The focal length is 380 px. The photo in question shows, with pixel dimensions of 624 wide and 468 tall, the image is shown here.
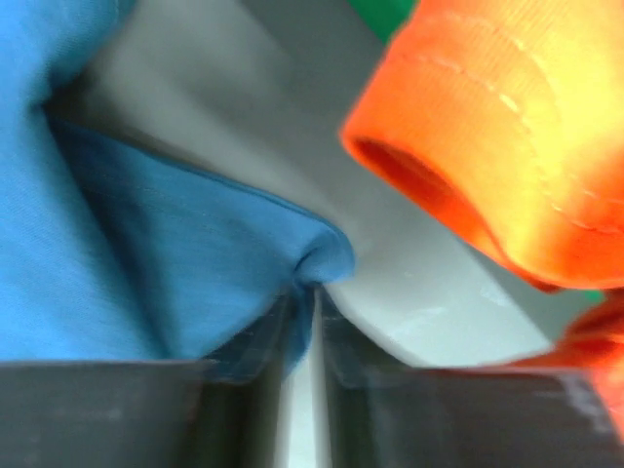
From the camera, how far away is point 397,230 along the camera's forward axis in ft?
0.500

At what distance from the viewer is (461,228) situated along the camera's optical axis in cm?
6.5

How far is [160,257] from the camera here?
153mm

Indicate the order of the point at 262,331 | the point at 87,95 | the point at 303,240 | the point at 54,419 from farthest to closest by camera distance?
the point at 303,240 → the point at 87,95 → the point at 262,331 → the point at 54,419

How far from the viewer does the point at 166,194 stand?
0.143 metres

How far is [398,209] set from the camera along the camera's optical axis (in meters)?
0.150

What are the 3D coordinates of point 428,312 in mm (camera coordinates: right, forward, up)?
(51, 166, -33)

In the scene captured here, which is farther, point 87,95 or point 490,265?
point 490,265

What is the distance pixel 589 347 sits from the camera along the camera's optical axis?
69 millimetres

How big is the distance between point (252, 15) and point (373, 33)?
0.135 ft

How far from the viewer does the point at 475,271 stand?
16.3 centimetres

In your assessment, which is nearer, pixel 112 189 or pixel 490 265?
pixel 112 189

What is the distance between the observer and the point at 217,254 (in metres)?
0.155

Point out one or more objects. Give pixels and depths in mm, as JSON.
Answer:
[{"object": "blue shirt", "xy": [145, 263], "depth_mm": 153}]

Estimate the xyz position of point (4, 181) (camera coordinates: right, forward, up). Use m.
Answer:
(-0.107, 0.131, 0.019)

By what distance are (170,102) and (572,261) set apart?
0.122 metres

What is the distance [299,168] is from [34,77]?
0.090 m

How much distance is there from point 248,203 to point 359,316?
0.066 m
